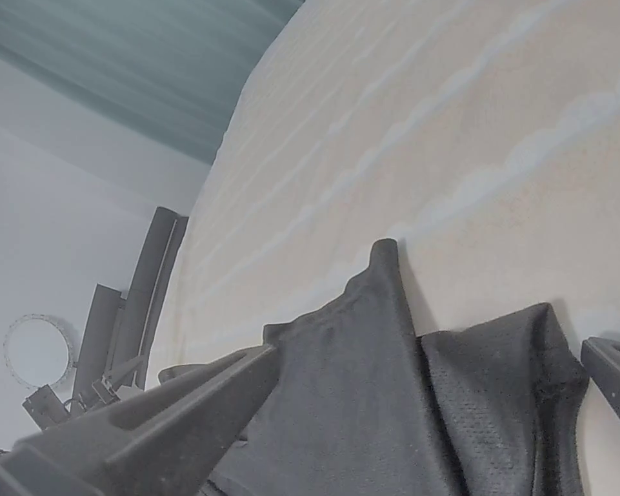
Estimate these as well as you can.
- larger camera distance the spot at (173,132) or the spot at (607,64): the spot at (173,132)
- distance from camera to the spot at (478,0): 16.8 centimetres
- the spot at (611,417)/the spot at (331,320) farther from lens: the spot at (331,320)
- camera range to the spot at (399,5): 27.8 centimetres
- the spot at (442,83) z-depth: 17.9 centimetres
